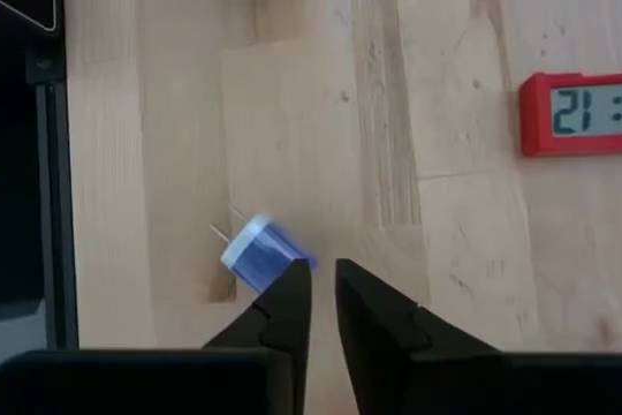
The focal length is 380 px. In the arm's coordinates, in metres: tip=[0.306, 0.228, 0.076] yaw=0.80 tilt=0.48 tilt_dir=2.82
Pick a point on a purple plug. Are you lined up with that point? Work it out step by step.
Purple plug: pixel (259, 254)
Spot straight below the gripper: (340, 258)
Gap right in the picture: about -0.032 m
Gap up in the picture: about 0.003 m
Picture right, in the arm's axes = (cos(yaw), sin(yaw)) = (cos(0.80), sin(0.80)) = (0.697, 0.717)
Picture up, in the arm's axes = (-sin(yaw), cos(yaw)) = (-0.717, 0.697)
Move = gap right * picture right + gap up * picture up = -0.032 * (0.697, 0.717) + 0.003 * (-0.717, 0.697) = (-0.024, -0.021) m
Goal = tip + move = (0.306, 0.228) + (-0.024, -0.021) = (0.282, 0.207) m
Length of the move = sqrt((-0.024)^2 + (-0.021)^2) = 0.032 m
Lined up (within 0.02 m)? 0.032 >= 0.02, so no
